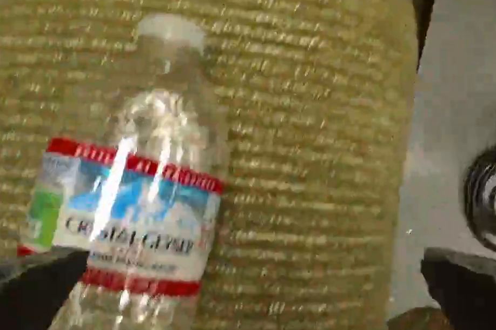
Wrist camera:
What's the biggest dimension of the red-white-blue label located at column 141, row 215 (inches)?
Roughly 2.4 in
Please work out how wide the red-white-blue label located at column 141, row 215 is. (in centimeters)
Roughly 4.3 cm
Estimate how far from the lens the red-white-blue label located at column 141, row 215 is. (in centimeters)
Roughly 16.3 cm
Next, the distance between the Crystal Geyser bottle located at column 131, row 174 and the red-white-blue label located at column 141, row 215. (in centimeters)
Roughly 1.3 cm
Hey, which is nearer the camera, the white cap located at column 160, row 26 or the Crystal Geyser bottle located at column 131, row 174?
The Crystal Geyser bottle
